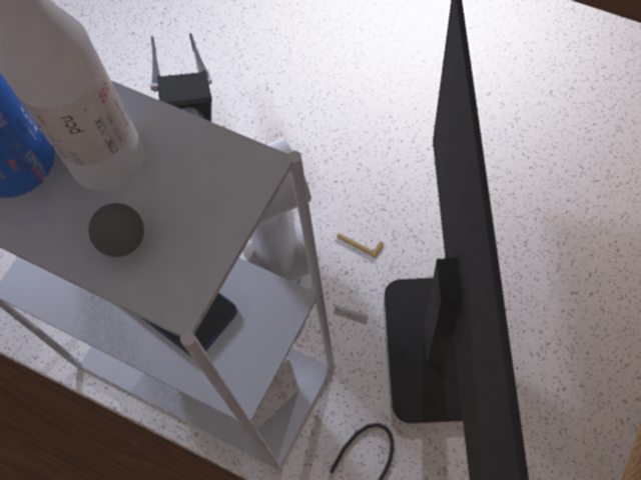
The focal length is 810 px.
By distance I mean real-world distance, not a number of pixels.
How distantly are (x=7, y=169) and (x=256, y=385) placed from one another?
38.5 cm

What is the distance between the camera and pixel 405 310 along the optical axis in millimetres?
1221

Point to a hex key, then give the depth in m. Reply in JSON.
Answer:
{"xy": [362, 247], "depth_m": 1.271}

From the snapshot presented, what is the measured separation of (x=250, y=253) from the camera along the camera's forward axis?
1139 millimetres

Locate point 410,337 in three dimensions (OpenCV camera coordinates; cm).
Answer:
(13.3, 14.5, 120.3)

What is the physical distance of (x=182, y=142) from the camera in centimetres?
64.5

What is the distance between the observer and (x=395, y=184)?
132.1 centimetres

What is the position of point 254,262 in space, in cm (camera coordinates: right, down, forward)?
(-9.2, 3.1, 113.3)

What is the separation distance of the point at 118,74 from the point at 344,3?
0.43 metres

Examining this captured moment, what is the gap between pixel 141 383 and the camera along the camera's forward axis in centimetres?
120.1

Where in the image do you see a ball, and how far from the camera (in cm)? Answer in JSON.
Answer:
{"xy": [116, 230], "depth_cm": 57.5}

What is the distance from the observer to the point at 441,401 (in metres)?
1.16

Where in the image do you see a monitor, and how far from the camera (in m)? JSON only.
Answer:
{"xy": [459, 294], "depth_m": 0.942}

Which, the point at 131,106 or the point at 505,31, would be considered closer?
the point at 131,106

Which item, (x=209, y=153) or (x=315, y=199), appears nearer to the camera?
(x=209, y=153)

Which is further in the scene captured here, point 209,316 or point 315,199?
point 315,199

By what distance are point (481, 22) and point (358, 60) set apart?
0.763 feet

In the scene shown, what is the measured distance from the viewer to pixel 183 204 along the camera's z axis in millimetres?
622

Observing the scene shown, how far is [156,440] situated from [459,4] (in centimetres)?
151.7

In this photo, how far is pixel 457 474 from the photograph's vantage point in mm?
1129
